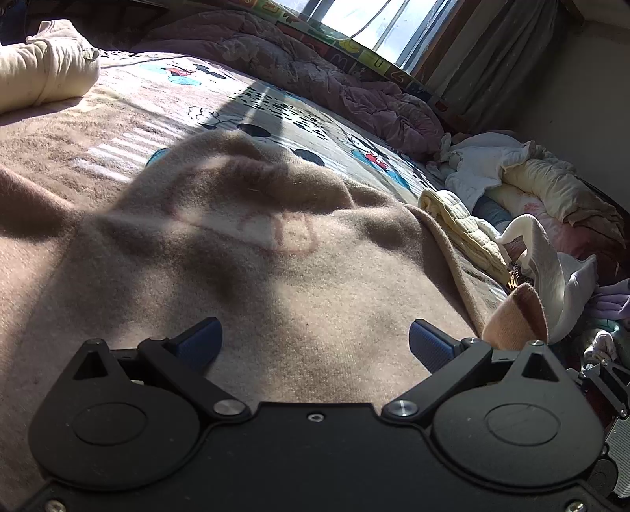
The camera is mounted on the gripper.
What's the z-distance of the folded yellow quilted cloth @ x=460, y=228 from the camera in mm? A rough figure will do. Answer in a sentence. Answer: That's 540 millimetres.
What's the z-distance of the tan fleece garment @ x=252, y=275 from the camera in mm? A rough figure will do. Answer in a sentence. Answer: That's 182 millimetres.
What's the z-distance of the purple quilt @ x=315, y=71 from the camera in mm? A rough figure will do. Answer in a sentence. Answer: That's 1233 millimetres.
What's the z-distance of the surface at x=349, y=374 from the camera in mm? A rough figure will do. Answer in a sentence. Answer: That's 162 millimetres.
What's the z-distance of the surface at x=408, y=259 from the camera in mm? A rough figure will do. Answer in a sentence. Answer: That's 330 millimetres.
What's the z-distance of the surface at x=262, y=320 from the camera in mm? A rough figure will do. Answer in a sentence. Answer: That's 163 millimetres.
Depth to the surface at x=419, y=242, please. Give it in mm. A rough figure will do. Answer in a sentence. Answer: I'd estimate 352 millimetres.
